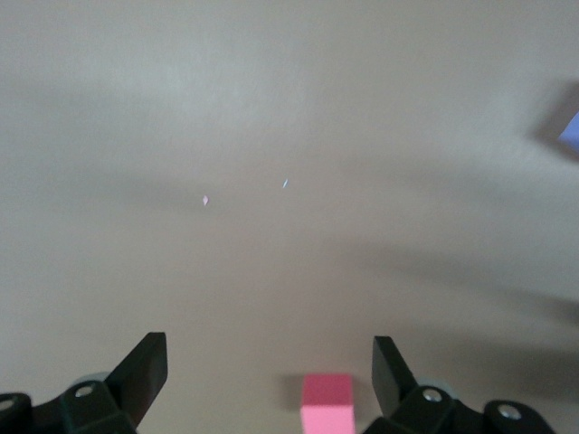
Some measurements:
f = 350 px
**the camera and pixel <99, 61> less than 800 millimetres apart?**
yes

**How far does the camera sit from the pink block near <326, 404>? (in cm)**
~41.4 centimetres

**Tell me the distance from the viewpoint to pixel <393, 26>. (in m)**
~0.351 metres

